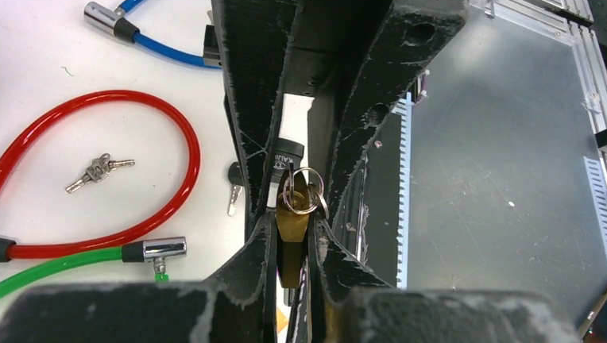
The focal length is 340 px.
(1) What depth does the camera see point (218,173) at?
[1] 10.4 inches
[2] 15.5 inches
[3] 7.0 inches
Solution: 2
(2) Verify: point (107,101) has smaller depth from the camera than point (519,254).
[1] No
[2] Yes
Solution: 2
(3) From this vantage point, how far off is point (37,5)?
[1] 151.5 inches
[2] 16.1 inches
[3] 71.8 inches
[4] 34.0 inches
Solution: 2
